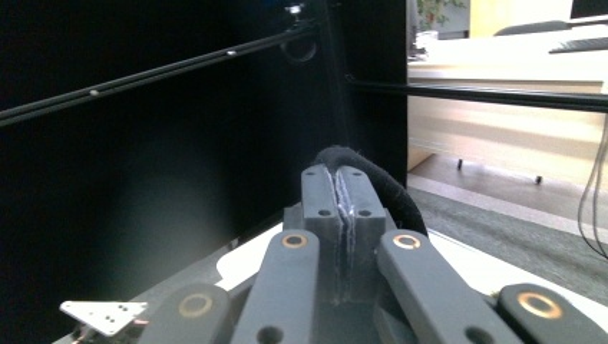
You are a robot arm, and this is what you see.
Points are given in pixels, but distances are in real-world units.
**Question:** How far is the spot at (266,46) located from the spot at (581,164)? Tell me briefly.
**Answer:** 1.39 m or so.

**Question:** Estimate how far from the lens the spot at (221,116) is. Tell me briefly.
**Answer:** Its depth is about 1.38 m.

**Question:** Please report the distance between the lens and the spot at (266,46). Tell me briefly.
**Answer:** It's roughly 1.39 m from the lens.

